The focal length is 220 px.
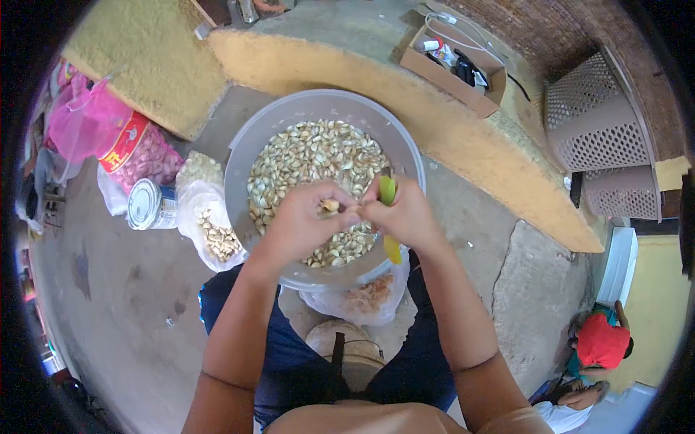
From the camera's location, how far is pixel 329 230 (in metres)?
0.229

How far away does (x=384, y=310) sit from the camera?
0.661 m

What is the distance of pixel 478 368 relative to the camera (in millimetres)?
235

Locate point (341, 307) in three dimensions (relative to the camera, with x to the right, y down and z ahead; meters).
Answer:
(-0.045, 0.258, 0.649)

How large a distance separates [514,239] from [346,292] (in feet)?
2.897

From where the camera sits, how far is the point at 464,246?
88.2cm

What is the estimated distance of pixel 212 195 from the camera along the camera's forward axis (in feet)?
2.018

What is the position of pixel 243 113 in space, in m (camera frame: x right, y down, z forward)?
(-0.466, -0.454, 0.757)

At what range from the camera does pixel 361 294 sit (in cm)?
63.3

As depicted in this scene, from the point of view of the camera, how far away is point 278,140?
2.290 feet

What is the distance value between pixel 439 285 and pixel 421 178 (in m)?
0.424

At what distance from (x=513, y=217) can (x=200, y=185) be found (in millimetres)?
1339

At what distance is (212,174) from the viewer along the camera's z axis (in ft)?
2.284

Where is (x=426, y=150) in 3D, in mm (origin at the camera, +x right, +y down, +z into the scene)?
(275, -287, 817)

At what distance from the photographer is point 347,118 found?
0.709 meters

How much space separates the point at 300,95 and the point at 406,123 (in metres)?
0.352

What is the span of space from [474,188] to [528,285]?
2.140ft
